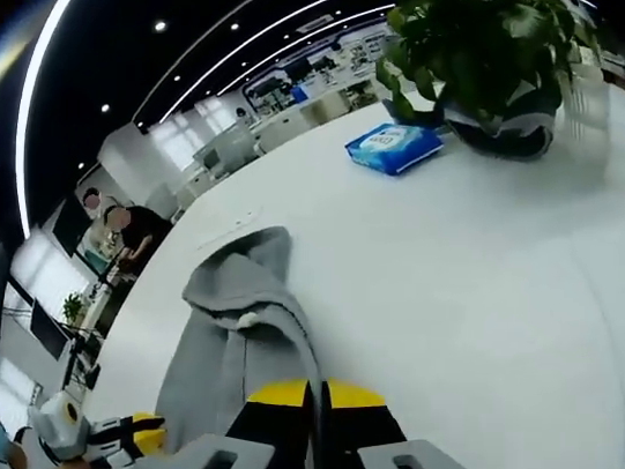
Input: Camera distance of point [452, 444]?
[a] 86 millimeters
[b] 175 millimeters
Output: [a] 86 millimeters
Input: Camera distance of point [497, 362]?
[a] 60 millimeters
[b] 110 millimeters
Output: [b] 110 millimeters
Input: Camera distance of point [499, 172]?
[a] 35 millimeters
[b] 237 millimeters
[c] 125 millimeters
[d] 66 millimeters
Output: [b] 237 millimeters
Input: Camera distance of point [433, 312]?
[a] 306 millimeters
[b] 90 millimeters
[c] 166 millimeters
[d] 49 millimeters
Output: [c] 166 millimeters
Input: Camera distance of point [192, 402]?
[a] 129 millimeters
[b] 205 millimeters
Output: [b] 205 millimeters
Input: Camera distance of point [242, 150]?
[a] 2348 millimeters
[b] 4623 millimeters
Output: [a] 2348 millimeters
